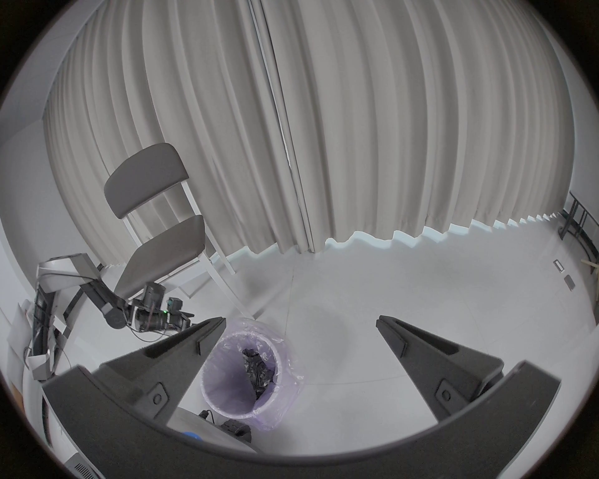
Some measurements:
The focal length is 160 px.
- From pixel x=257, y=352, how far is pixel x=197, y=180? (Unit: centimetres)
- around 87.7 cm
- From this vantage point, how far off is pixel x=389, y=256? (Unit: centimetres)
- around 79.2 cm
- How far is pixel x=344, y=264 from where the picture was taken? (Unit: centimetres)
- around 82.7 cm
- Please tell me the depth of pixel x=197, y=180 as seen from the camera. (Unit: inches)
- around 30.7 in
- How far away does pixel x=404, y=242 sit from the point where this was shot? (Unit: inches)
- around 33.1 in
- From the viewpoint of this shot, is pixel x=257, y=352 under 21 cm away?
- no
